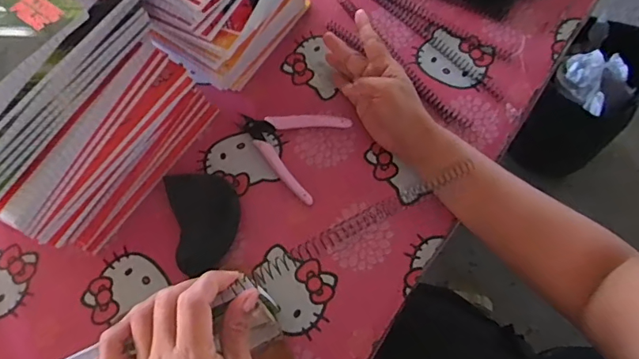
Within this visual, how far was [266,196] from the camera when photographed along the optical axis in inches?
19.62

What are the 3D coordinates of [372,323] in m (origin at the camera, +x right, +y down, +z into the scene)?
(0.048, 0.133, 0.446)

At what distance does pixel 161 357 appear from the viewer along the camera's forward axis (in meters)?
0.282

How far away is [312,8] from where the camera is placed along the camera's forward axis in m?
0.589

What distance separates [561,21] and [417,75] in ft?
0.617

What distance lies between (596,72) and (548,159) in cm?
32.1

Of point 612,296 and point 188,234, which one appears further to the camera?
point 188,234

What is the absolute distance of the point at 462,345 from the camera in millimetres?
539

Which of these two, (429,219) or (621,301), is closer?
(621,301)

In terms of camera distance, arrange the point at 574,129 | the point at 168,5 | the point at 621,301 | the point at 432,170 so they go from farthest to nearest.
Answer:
the point at 574,129 → the point at 432,170 → the point at 168,5 → the point at 621,301

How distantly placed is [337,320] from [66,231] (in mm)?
257

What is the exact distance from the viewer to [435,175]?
1.530 feet

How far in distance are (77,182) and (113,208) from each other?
2.59 inches

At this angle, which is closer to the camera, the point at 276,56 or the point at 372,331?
the point at 372,331

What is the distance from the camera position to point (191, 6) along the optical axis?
15.57 inches

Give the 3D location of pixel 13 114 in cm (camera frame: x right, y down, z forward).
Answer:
(-22.1, -4.7, 35.0)

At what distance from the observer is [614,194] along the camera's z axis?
1349 mm

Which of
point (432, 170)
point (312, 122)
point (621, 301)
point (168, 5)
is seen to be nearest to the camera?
point (621, 301)

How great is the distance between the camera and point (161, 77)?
1.491ft

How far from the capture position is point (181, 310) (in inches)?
11.19

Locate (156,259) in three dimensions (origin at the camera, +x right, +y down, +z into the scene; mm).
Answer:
(-161, 79, 477)

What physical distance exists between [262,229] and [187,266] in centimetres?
7.9
